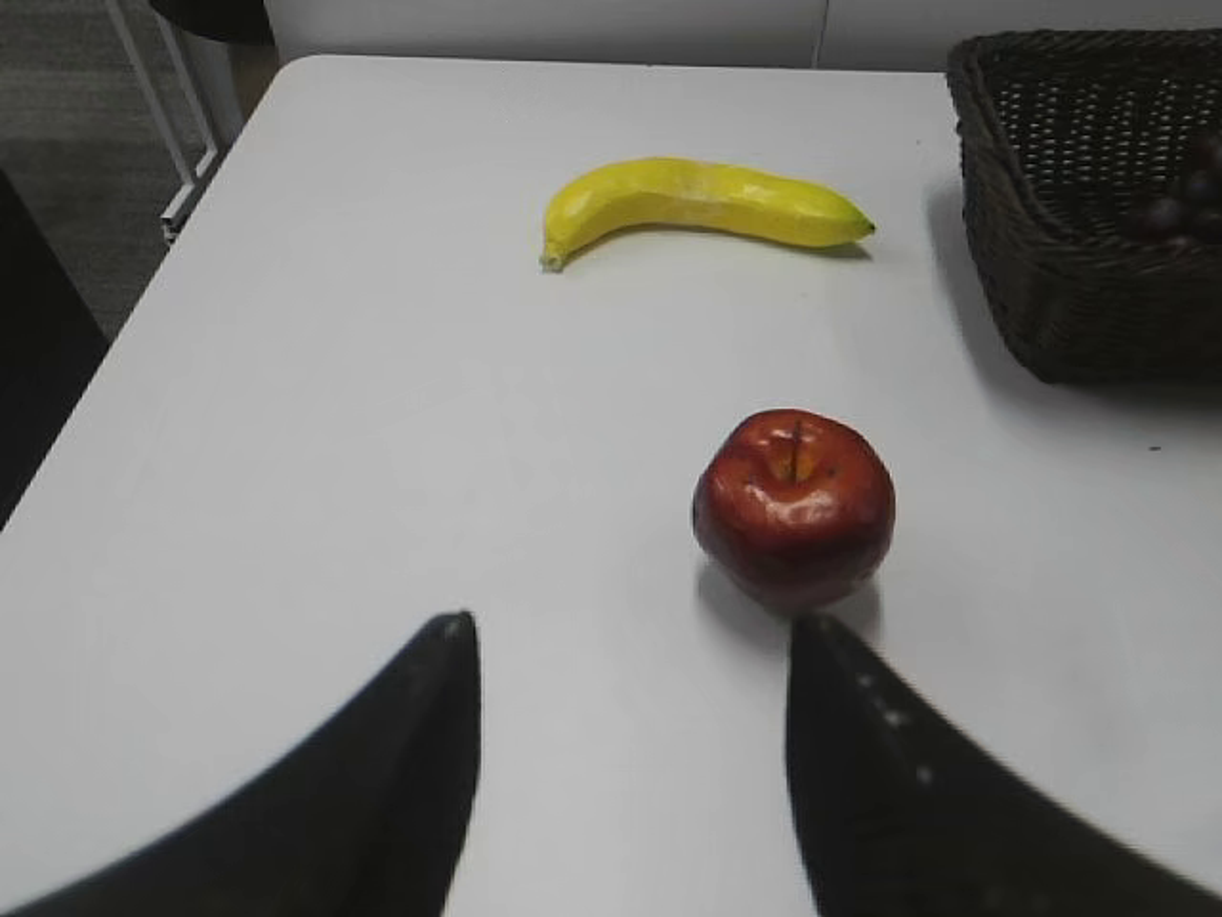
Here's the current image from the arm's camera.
What depth would a depth sensor at the camera report for the red apple? Measure in inches. Round it. Format: JSON
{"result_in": 13}
Is the breadth of the red apple smaller than 2 inches? Format: JSON
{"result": false}
